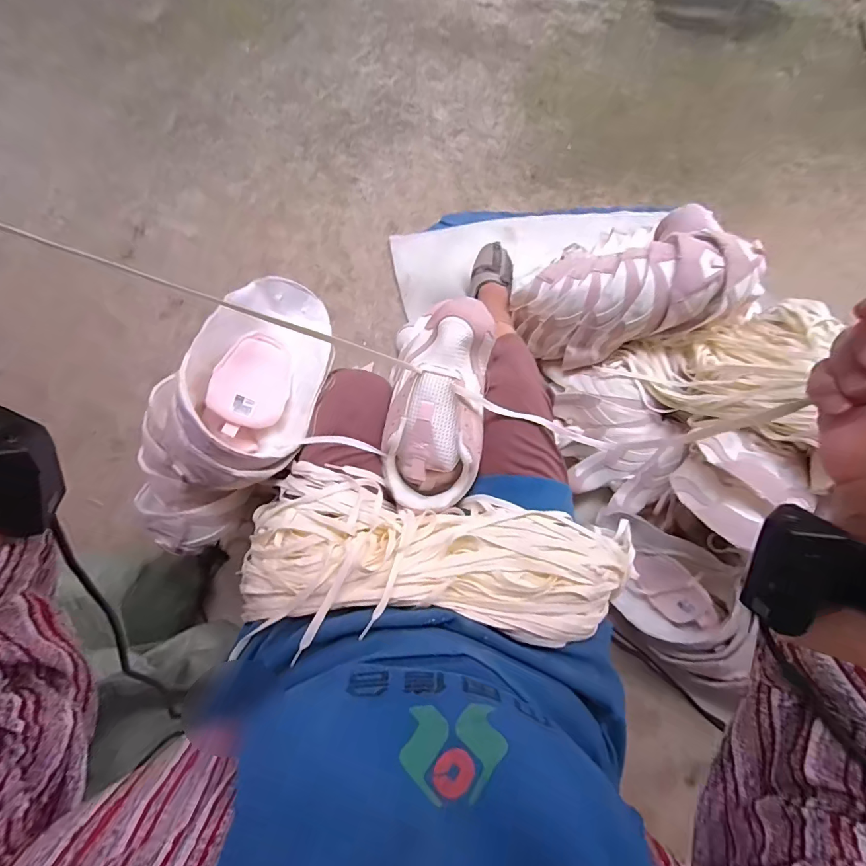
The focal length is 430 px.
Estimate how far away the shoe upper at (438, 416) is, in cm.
49.1
